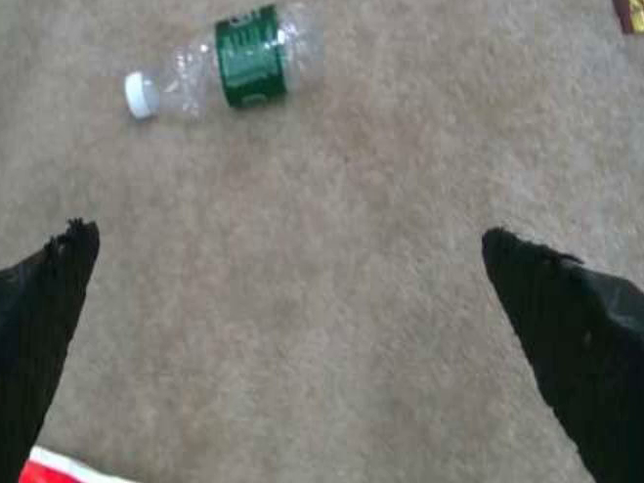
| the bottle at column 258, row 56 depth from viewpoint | 402 millimetres |
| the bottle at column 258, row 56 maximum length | 188 millimetres |
